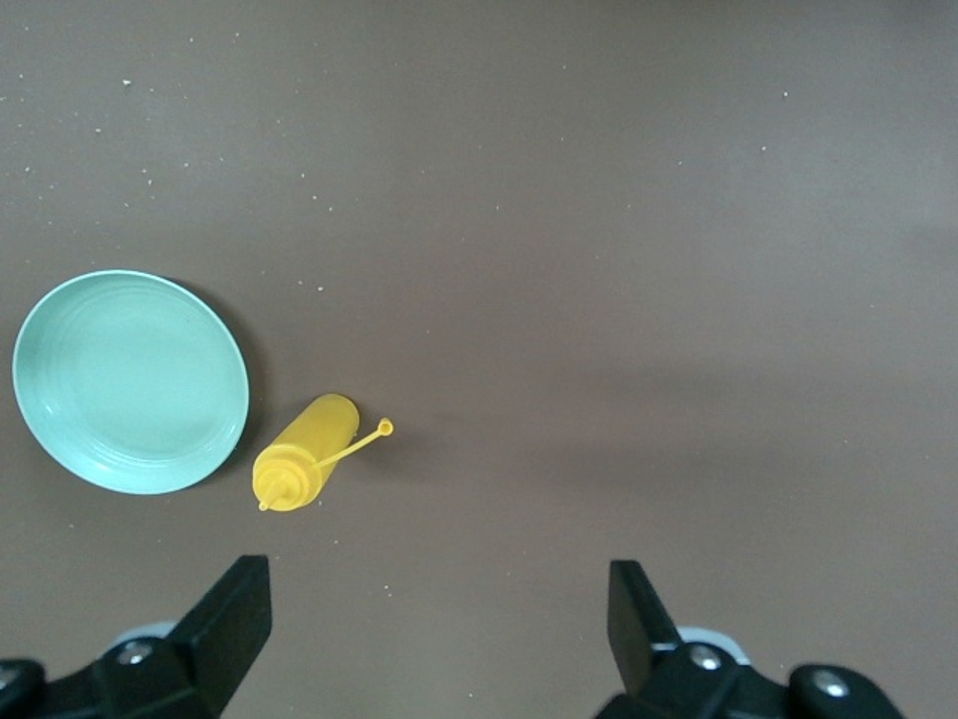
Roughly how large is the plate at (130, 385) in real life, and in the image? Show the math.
Real span: about 19.7 cm
Edges: (23, 328), (239, 436)
Span in the image = sqrt((239 - 23)^2 + (436 - 328)^2) = 241 px
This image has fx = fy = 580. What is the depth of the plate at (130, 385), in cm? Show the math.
Distance = focal length * real span / span in the image = 580 * 19.7 / 241 = 47.4 cm
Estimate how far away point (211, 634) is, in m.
0.117
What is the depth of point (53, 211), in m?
0.486
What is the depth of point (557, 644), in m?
0.577
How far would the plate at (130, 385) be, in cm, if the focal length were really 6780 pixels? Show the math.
Distance = focal length * real span / span in the image = 6780 * 19.7 / 241 = 554.2 cm
